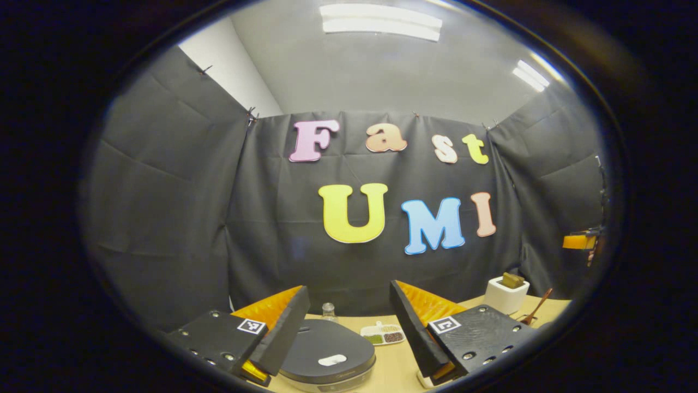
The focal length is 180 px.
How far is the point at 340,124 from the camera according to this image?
1.112m

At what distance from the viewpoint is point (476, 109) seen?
195.7cm

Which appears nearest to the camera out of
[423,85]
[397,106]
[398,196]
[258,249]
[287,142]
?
[258,249]

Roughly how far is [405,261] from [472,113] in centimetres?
300.2

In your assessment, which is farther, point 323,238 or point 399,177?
point 399,177

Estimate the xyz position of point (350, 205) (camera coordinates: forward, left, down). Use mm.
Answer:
(891, -8, 39)

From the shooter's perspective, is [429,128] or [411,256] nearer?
[411,256]

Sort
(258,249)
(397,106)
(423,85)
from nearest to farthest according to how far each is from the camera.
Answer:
(258,249) → (423,85) → (397,106)

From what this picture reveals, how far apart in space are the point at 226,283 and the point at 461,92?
11.357 ft

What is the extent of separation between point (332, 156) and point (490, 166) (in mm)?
1214

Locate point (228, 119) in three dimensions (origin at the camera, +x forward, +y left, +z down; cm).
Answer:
(84.6, 81.5, -61.0)

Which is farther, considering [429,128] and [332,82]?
[332,82]

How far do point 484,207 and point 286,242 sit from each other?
3.976 ft

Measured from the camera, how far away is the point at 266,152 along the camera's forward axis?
97.9 cm

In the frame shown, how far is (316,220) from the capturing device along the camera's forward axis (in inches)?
33.44

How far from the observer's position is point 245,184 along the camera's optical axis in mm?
868

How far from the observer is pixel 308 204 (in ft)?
2.885

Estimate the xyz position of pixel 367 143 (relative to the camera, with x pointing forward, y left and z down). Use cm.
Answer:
(104.2, -11.3, -39.3)

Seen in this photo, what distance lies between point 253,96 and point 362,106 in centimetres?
174.4

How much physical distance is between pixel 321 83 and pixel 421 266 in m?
2.889

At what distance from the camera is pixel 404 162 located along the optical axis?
3.232 ft

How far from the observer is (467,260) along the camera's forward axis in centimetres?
79.0

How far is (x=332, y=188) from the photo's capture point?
91.1 centimetres
